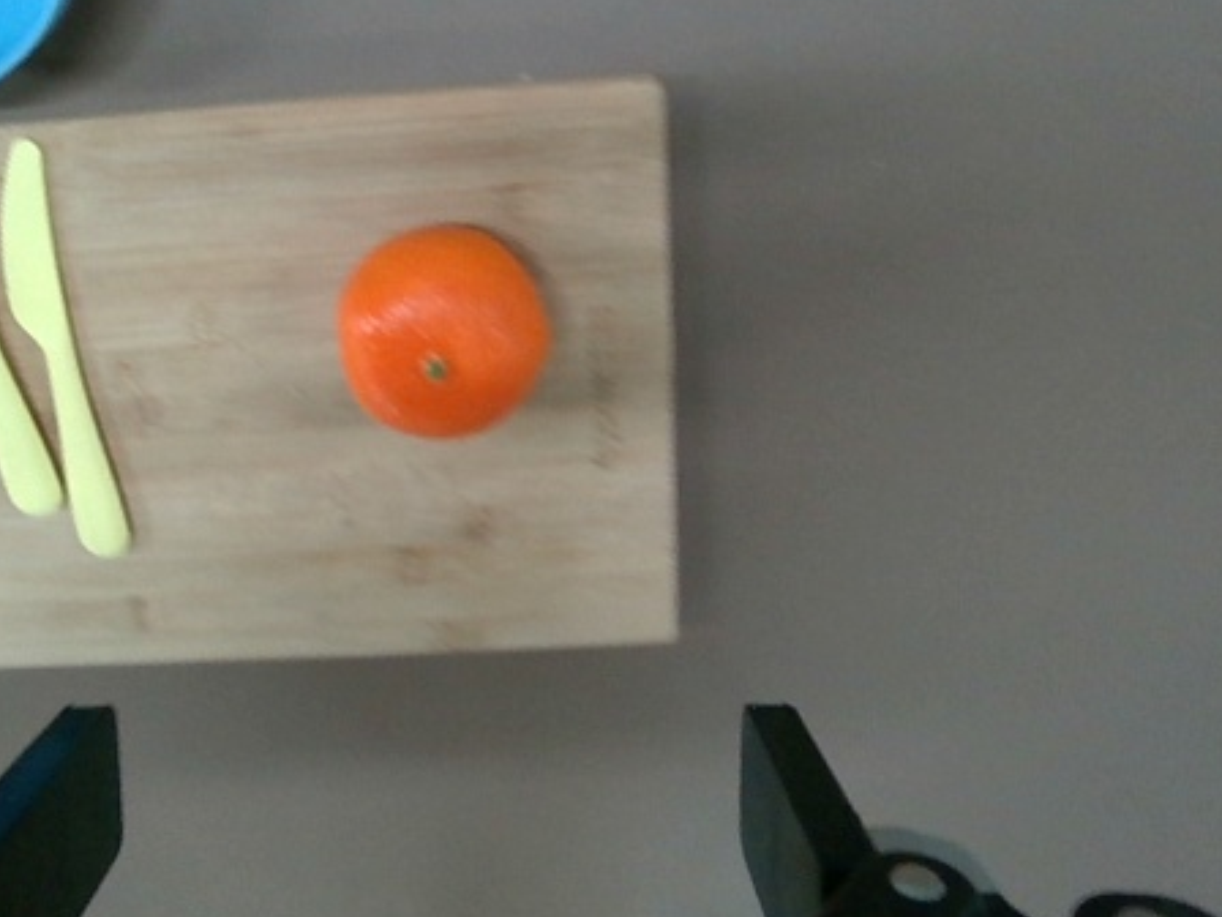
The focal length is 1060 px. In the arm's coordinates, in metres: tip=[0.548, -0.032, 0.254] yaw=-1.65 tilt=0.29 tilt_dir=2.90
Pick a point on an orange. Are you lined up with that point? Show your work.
Orange: at (445, 328)
Where the gripper would land: (498, 283)
Offset right in the image ≈ -0.017 m
Offset up in the image ≈ -0.012 m
Image right, in the arm's axes = (cos(yaw), sin(yaw)) = (cos(-1.65), sin(-1.65)) = (-0.079, -0.997)
Image up, in the arm's axes = (-sin(yaw), cos(yaw)) = (0.997, -0.079)
Move = offset right × image right + offset up × image up = -0.017 × (-0.079, -0.997) + (-0.012) × (0.997, -0.079) = (-0.011, 0.018) m
New position = tip + move = (0.548, -0.032) + (-0.011, 0.018) = (0.537, -0.014) m
Distance to move = √((-0.011)² + 0.018²) = 0.021 m
Lined up (within 0.02 m)? 0.021 ≥ 0.02, so no
